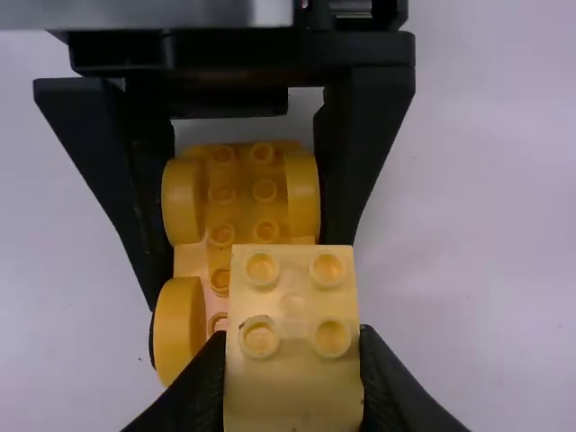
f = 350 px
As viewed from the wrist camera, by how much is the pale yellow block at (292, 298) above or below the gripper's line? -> You need 0.6 inches up.
